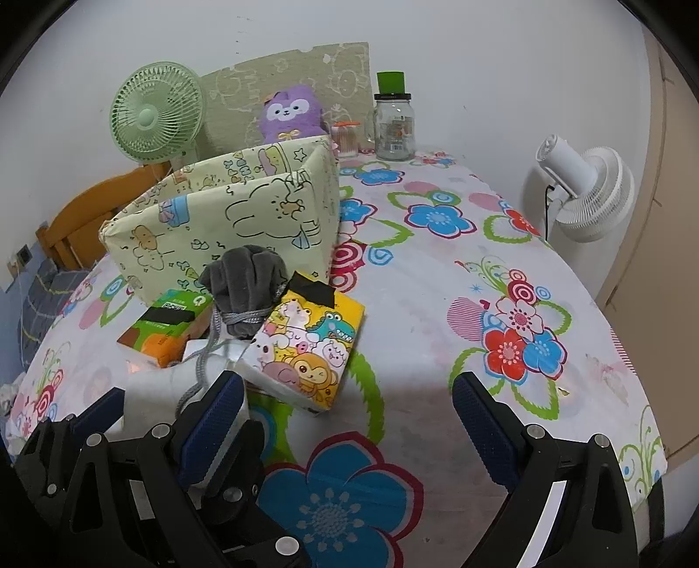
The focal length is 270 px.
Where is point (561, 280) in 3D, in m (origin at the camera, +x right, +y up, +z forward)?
(0.199, 0.018, 0.192)

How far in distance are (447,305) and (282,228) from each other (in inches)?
4.95

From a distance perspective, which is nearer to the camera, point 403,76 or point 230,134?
point 403,76

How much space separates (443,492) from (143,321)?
0.220 metres

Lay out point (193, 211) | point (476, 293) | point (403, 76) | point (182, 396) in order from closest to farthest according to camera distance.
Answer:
point (182, 396) < point (193, 211) < point (476, 293) < point (403, 76)

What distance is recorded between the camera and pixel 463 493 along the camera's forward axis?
96 mm

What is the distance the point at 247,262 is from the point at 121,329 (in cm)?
19.0

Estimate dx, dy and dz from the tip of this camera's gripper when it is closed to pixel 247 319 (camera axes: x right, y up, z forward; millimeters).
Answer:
(-63, 24, 29)

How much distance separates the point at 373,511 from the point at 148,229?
0.741ft

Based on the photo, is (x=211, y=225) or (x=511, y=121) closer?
(x=211, y=225)

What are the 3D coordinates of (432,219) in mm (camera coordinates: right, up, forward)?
(95, 90, 282)

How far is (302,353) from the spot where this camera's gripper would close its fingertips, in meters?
0.026

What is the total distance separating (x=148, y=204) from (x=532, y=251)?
400mm

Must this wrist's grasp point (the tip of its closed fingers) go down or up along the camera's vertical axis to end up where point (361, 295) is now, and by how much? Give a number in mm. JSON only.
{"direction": "up", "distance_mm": 39}

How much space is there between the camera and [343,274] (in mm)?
224

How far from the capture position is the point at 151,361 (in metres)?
0.137

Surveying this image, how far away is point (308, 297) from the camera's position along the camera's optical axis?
15.5 cm

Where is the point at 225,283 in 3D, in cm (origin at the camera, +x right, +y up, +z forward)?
(-7.5, 1.0, 15.4)

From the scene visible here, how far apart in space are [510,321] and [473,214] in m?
0.172

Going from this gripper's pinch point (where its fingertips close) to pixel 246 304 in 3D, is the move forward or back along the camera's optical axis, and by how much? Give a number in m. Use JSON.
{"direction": "forward", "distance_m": 0.028}

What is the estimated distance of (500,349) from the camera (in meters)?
0.153

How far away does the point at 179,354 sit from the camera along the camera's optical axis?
153 millimetres

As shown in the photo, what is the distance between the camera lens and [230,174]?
26.7 centimetres

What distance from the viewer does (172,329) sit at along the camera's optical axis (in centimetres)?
15.5

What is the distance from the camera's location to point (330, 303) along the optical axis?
0.159 m

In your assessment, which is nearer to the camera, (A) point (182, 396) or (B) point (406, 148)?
(A) point (182, 396)

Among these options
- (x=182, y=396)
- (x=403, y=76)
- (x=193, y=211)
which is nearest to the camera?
(x=182, y=396)
